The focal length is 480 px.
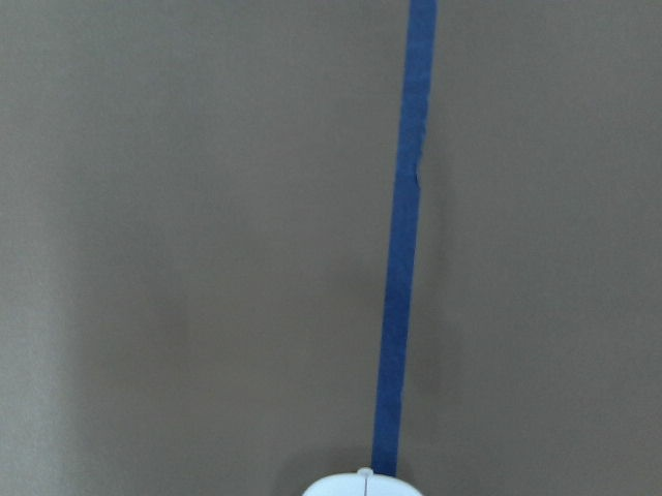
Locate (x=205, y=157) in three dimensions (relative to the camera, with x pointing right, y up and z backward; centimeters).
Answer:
(-5.1, 3.8, -19.6)

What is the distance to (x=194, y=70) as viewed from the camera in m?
0.193

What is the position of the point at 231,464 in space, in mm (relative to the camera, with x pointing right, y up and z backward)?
(-43, -92, -205)

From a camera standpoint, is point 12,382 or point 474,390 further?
point 12,382

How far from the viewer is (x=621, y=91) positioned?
17.0 centimetres

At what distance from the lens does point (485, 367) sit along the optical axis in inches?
7.27

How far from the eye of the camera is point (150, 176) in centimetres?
20.0

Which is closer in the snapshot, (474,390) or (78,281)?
(474,390)

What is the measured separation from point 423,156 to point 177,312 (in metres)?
0.120

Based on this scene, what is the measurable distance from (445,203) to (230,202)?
0.085 metres

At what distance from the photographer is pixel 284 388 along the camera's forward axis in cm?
19.8

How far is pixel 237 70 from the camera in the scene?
191 mm

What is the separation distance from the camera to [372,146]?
0.185m

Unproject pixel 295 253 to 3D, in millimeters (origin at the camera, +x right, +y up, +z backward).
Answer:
(-14, -1, -193)

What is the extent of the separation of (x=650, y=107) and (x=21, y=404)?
287mm

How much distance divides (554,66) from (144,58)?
15.9cm

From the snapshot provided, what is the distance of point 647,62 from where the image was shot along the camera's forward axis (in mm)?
168

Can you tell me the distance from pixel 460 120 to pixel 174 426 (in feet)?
0.568

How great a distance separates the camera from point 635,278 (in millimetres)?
174

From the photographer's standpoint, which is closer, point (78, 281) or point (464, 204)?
point (464, 204)

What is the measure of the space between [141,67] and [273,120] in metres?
0.060
